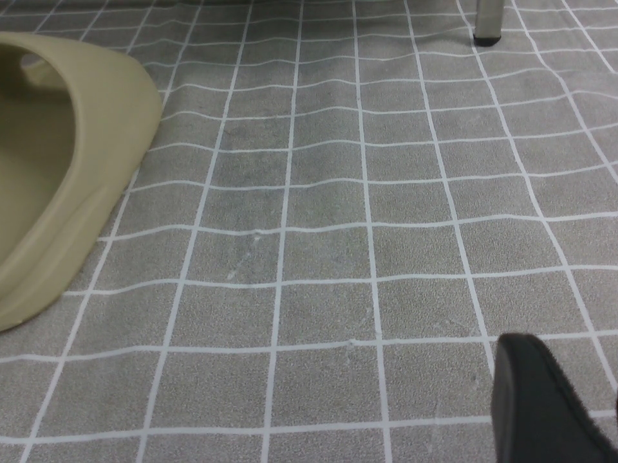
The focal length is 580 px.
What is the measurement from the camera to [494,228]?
33.5 centimetres

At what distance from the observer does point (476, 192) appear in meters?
0.360

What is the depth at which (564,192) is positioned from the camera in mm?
351

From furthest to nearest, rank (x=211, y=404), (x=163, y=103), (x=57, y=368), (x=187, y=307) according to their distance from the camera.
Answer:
1. (x=163, y=103)
2. (x=187, y=307)
3. (x=211, y=404)
4. (x=57, y=368)

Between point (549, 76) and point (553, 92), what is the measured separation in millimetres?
26

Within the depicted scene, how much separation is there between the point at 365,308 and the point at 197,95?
10.38 inches

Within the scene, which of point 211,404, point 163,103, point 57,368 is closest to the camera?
point 57,368

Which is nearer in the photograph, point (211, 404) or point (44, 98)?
point (211, 404)

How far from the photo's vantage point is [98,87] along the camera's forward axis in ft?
1.134

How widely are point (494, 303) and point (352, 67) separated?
274 mm

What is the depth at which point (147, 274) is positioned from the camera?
1.109ft

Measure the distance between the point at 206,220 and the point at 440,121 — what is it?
0.184 metres

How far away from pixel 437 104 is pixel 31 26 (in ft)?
1.464

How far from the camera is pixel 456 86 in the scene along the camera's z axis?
45.6cm

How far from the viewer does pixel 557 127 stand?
0.404 meters

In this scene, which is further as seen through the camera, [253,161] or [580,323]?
[253,161]

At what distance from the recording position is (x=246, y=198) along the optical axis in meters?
0.381

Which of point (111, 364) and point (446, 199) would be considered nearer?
point (111, 364)

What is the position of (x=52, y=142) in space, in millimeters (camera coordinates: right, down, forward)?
(-173, -60, 412)

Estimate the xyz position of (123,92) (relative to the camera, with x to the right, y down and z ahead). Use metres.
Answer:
(-0.114, -0.086, 0.373)

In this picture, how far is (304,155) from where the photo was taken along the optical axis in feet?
1.342

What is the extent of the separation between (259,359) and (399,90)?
26.5 cm

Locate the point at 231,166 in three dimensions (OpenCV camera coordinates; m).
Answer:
(-0.053, -0.044, 0.406)
